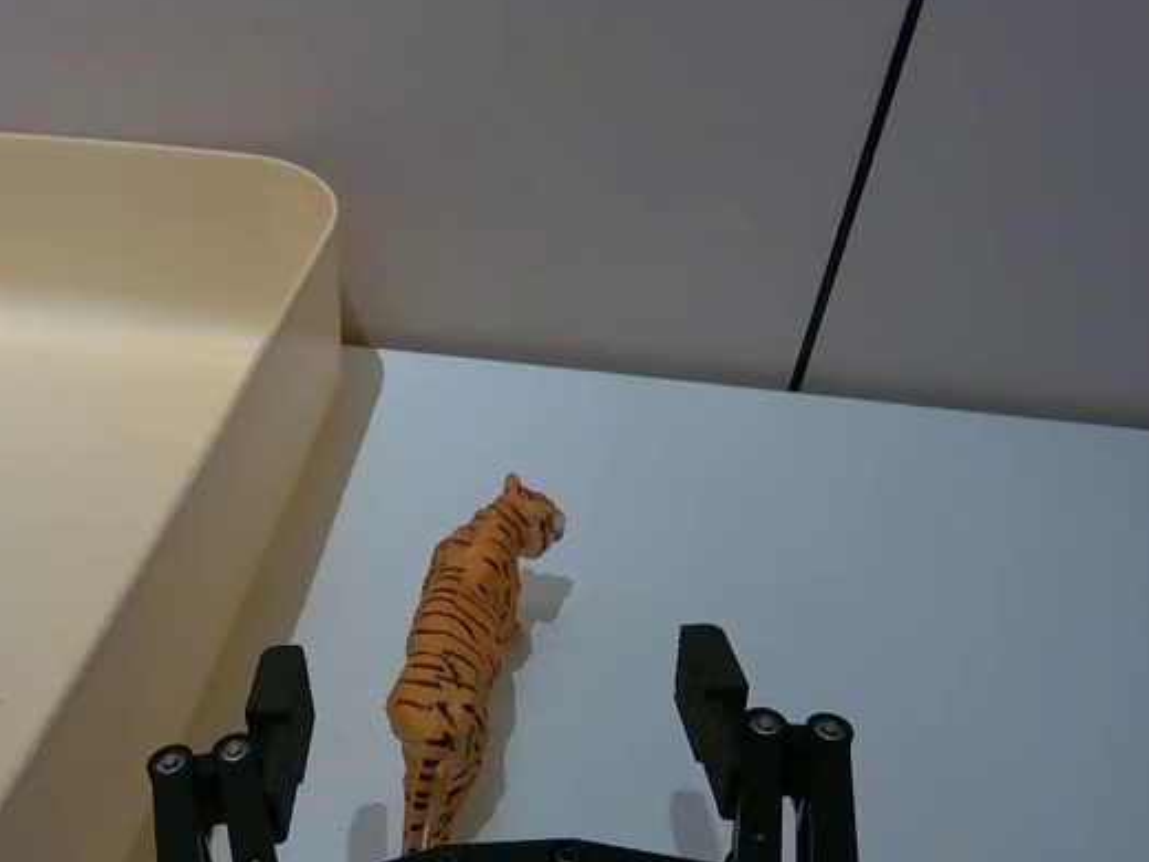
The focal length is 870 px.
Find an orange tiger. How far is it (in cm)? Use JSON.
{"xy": [465, 644], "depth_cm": 21.0}
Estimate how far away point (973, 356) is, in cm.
35.5
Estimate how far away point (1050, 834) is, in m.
0.237
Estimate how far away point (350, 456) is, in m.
0.332
